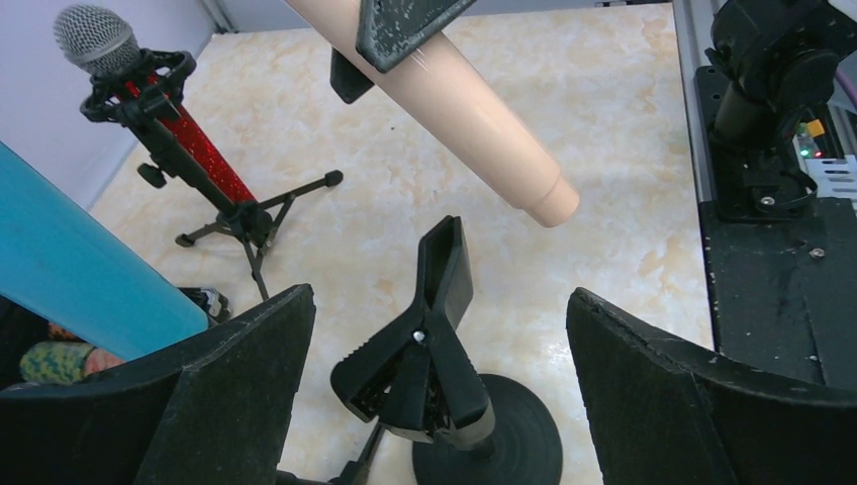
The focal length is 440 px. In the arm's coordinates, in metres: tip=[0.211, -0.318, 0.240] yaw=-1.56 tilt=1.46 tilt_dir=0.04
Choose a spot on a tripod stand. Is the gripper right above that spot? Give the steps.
Tripod stand: pixel (150, 96)
Spot straight below the gripper: (435, 299)
Gap right in the picture ≈ -0.216 m
Gap up in the picture ≈ 0.194 m
Picture right, in the arm's axes = (cos(yaw), sin(yaw)) = (cos(-1.56), sin(-1.56)) = (0.011, -1.000)
Picture up, in the arm's axes = (-sin(yaw), cos(yaw)) = (1.000, 0.011)
Move = gap right × picture right + gap up × picture up = -0.216 × (0.011, -1.000) + 0.194 × (1.000, 0.011) = (0.192, 0.218) m
New position = tip + move = (0.211, -0.318) + (0.192, 0.218) = (0.403, -0.100) m
Length of the move = √(0.192² + 0.218²) = 0.290 m
Lined up (within 0.02 m)? 0.290 ≥ 0.02, so no
